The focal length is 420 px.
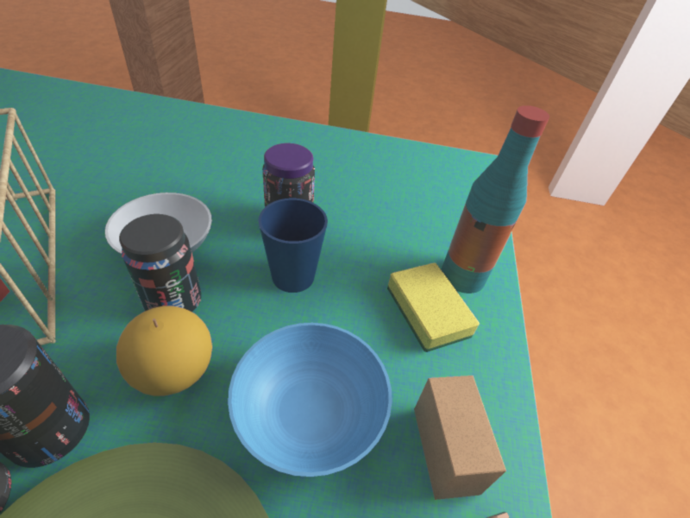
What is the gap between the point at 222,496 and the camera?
13.66 inches

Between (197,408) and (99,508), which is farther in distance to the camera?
(197,408)

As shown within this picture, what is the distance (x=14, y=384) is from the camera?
29.0 centimetres

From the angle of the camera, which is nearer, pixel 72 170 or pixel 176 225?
pixel 176 225

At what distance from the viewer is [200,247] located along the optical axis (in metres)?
0.558

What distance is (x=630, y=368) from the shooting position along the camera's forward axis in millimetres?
1489

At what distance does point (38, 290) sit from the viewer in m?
0.488

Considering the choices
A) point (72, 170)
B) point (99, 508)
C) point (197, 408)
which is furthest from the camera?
point (72, 170)

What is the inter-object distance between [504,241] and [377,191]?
25.0 cm

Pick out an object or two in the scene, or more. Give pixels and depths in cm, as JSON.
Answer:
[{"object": "sponge", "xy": [431, 306], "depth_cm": 48.5}, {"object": "box", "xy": [457, 438], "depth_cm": 34.5}, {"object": "jar", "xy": [160, 262], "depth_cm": 41.0}, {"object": "cup", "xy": [288, 255], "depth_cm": 46.0}]

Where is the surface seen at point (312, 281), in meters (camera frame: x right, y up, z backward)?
(-0.040, -0.027, -0.526)

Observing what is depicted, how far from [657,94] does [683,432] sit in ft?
4.350

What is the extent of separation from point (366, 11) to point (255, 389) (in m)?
1.659

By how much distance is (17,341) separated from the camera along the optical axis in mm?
308

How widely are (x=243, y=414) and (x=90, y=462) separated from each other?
0.128 m

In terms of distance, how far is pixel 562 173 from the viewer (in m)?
2.085

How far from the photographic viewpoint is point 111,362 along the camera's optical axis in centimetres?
43.4

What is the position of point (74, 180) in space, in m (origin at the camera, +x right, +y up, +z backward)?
(-0.404, 0.118, -0.632)
